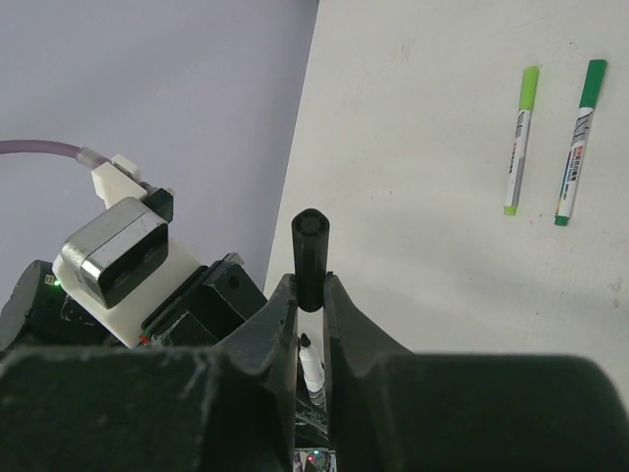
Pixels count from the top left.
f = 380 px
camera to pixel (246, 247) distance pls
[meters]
The camera is 0.798 m from pixel (246, 247).
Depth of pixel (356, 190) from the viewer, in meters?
Roughly 0.556 m.
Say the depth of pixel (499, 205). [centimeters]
I'd estimate 37.1 cm.
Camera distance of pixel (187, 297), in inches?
The camera is 8.0 in from pixel (187, 297).
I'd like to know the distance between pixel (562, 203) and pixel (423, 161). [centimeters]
17.5 cm
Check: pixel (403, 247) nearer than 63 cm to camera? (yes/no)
Yes.
